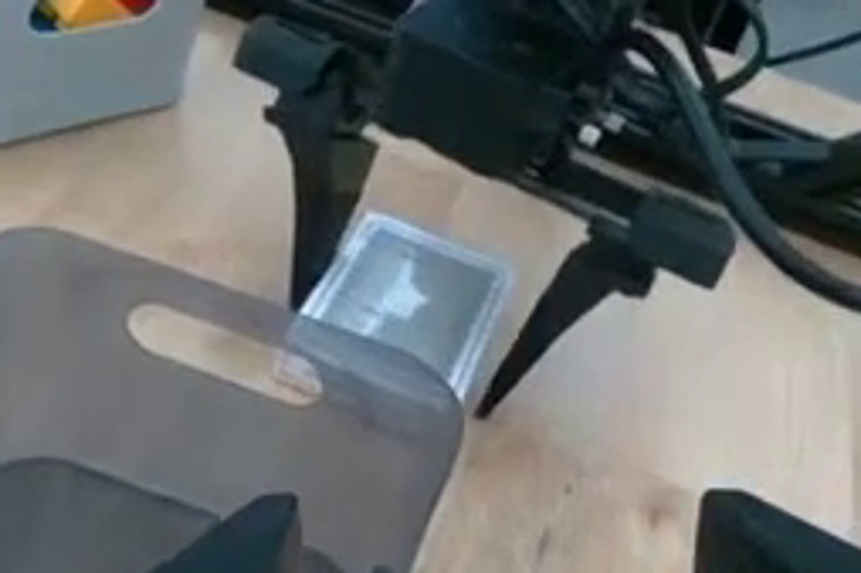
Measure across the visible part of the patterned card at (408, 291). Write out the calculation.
Actual size: about 6.7 cm
Edges: (340, 254), (488, 336)
Apparent size = sqrt((488 - 340)^2 + (336 - 254)^2) = 169 px
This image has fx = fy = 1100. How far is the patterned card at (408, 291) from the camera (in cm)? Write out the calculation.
Distance from the camera = focal length * actual size / apparent size = 1100 * 6.7 / 169 = 43.6 cm
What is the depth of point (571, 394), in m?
0.419
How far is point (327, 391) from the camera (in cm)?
30.1
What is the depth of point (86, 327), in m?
0.308
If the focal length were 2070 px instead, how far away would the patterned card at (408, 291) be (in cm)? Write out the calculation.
Distance from the camera = focal length * actual size / apparent size = 2070 * 6.7 / 169 = 82.1 cm
